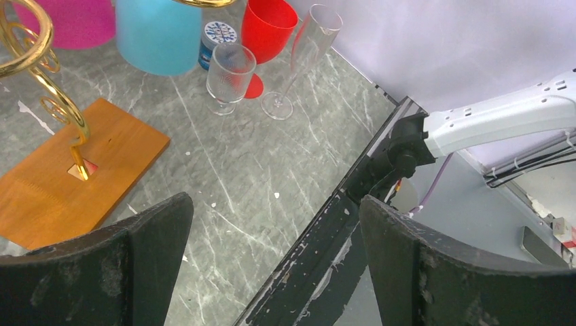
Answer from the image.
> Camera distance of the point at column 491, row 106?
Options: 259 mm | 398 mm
398 mm
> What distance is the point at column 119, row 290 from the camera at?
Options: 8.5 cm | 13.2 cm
8.5 cm
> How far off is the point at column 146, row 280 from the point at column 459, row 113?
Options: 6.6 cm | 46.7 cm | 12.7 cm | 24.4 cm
46.7 cm
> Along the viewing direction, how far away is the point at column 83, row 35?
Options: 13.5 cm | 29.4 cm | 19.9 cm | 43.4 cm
29.4 cm
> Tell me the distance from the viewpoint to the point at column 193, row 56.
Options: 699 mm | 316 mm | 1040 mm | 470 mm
316 mm
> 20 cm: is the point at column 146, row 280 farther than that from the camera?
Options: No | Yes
No
